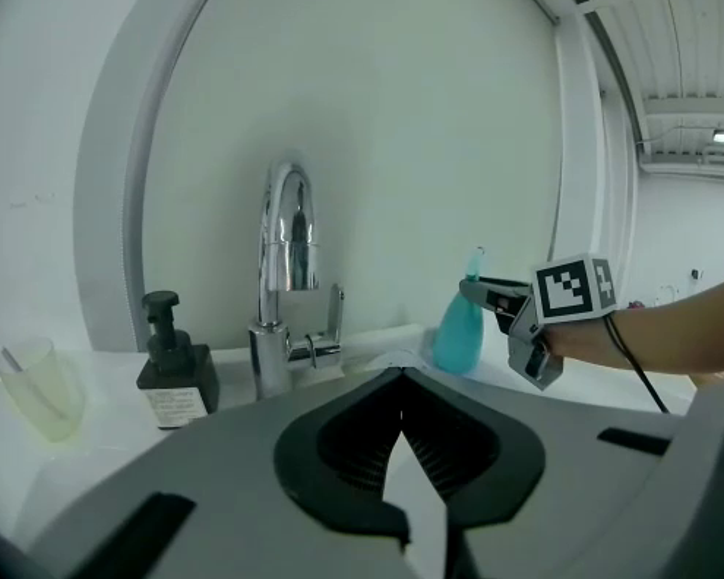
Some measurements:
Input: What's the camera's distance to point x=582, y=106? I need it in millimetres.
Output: Somewhere near 522 mm.
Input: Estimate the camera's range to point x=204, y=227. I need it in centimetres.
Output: About 29.0 cm from the camera.
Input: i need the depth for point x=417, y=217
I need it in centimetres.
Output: Point x=417, y=217 sits about 43.3 cm away.
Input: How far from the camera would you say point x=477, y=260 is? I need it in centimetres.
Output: About 31.1 cm.
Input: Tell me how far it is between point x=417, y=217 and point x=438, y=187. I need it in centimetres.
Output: 9.0 cm
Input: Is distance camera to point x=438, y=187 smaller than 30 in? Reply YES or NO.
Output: YES
